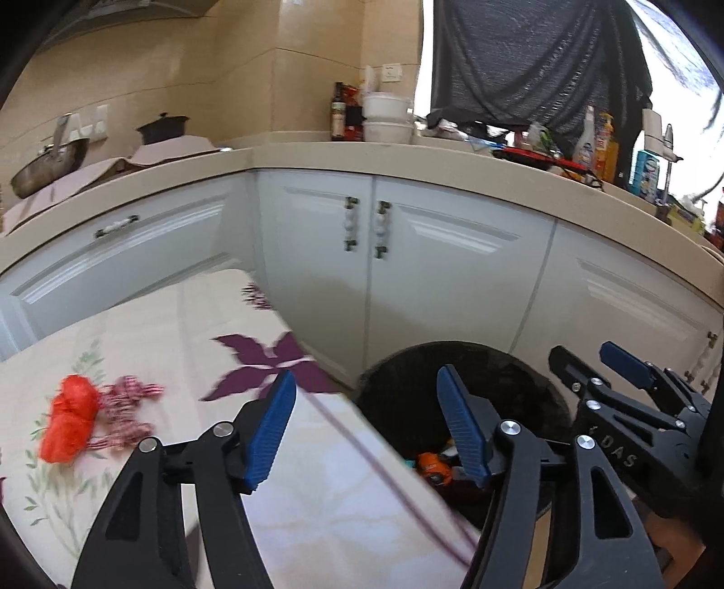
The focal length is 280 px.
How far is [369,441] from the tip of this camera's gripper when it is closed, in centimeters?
7.5

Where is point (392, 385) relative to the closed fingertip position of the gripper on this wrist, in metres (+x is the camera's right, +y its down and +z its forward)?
(0.034, 0.070, 0.215)

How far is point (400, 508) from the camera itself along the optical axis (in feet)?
0.44

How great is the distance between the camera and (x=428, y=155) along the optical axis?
0.40 m

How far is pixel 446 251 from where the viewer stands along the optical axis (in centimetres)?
48.4

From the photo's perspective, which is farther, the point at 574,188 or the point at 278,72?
the point at 278,72

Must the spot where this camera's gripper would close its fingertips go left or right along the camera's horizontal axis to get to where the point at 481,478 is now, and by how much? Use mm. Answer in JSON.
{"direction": "right", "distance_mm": 32}

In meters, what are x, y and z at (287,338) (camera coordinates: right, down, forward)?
(-0.077, 0.034, 0.263)

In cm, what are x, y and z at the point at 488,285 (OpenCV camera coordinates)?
(21.9, -3.4, 46.3)

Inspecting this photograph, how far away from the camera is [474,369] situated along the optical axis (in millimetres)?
374

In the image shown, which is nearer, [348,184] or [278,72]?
[348,184]

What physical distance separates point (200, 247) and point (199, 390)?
0.57m

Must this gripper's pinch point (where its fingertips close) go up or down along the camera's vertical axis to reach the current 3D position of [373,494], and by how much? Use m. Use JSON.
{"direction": "down", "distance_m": 0.082}

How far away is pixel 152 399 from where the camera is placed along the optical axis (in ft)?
0.58

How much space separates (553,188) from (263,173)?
2.252 ft

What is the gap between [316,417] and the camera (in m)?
0.19

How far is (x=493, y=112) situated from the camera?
0.73m

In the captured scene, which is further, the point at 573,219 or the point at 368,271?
the point at 368,271

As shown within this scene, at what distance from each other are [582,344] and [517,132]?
72.3cm

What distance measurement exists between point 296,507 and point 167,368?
18.0cm

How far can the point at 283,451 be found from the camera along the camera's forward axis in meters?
0.16

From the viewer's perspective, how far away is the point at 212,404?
188 millimetres

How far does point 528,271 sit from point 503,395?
0.21 metres

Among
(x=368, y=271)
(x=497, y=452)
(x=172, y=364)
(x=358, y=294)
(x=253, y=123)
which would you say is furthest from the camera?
(x=253, y=123)

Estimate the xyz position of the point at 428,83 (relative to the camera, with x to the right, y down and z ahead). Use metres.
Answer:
(0.254, -0.895, 0.842)

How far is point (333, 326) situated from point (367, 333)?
11.4 cm

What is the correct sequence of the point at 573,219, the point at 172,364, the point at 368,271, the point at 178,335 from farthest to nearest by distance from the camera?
the point at 368,271 → the point at 573,219 → the point at 178,335 → the point at 172,364
